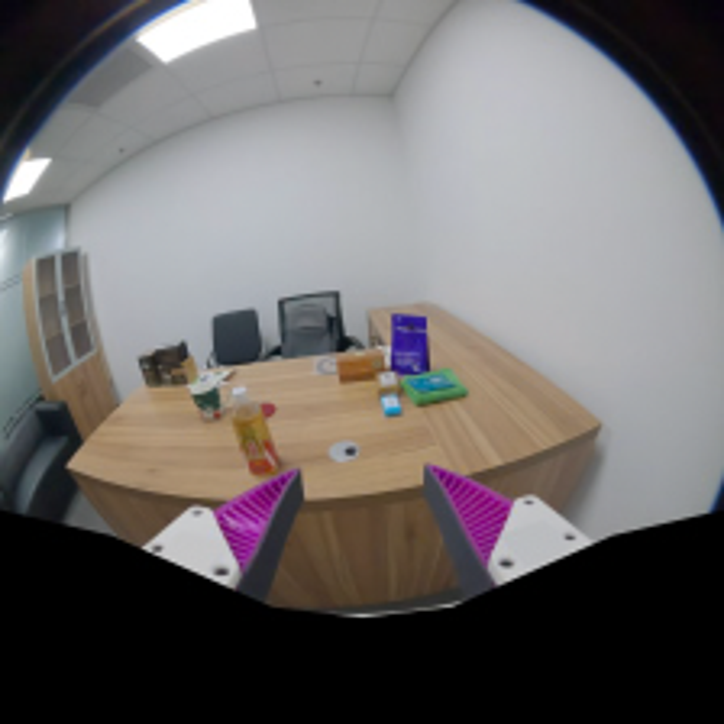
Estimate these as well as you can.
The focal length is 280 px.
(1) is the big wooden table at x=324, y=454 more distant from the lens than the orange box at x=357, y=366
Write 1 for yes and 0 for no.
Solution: 0
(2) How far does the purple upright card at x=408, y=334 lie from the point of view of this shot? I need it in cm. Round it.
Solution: 86
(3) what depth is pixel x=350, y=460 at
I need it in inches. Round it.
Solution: 22
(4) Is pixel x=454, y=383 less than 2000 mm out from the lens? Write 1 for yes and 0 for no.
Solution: 1
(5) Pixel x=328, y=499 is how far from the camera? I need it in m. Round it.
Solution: 0.47
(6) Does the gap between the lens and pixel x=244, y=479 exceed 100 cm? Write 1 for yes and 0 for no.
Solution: 0
